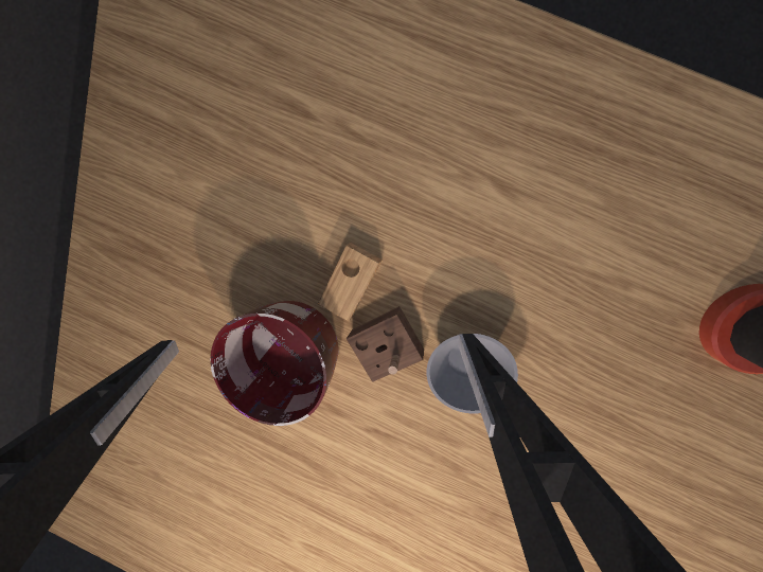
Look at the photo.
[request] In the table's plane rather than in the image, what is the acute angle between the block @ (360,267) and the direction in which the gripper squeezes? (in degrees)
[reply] 61
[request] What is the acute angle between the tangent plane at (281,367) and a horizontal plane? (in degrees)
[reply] 0
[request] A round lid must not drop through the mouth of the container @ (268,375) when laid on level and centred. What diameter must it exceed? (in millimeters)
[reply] 130
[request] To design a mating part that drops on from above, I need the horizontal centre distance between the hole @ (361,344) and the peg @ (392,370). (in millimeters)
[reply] 43
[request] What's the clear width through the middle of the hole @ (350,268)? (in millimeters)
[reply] 21
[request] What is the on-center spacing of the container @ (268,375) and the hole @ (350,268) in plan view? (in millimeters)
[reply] 137
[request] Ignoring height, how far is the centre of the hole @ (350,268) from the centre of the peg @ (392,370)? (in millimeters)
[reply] 116
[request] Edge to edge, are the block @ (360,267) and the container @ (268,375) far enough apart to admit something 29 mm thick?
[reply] nope
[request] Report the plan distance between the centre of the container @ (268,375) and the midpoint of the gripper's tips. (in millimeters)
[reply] 195
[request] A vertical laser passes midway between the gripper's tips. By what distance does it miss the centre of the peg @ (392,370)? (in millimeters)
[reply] 131
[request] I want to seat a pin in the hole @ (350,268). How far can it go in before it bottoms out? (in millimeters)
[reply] 9
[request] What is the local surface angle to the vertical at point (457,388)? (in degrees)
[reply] 32
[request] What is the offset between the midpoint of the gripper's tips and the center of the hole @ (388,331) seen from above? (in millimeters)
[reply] 99
